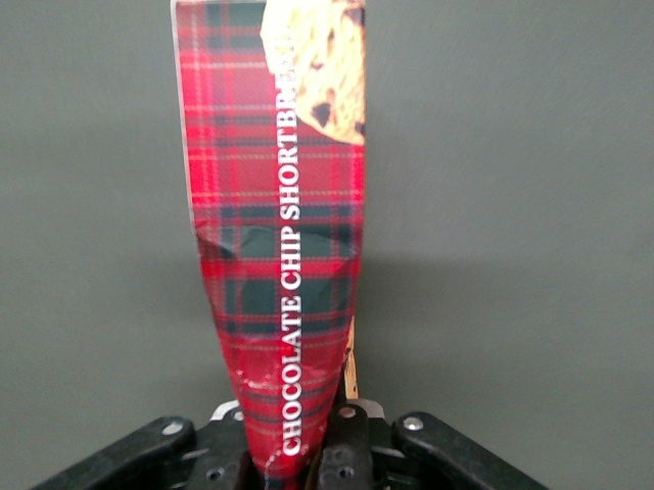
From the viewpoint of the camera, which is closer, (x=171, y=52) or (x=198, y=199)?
(x=198, y=199)

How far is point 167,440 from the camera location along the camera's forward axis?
103mm

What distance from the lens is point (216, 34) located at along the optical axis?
0.064 metres

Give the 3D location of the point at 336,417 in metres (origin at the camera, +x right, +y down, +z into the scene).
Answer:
(0.002, 0.048, 0.113)

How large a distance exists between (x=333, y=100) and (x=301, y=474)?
76mm

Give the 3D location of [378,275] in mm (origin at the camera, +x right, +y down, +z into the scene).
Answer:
(24, 12, 193)

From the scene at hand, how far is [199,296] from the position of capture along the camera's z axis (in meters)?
0.195

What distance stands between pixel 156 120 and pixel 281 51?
0.136 m

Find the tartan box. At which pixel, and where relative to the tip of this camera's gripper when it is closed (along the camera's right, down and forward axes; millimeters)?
(276, 245), offset (3, -53, -93)

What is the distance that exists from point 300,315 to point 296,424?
0.93 inches

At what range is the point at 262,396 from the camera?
77 millimetres

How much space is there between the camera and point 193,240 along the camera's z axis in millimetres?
190

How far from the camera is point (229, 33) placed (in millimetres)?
64

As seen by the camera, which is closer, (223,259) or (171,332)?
(223,259)

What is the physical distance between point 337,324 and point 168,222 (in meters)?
0.139

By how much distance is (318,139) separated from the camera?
0.068 meters

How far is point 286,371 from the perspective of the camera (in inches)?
2.97

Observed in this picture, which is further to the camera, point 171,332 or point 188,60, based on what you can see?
point 171,332
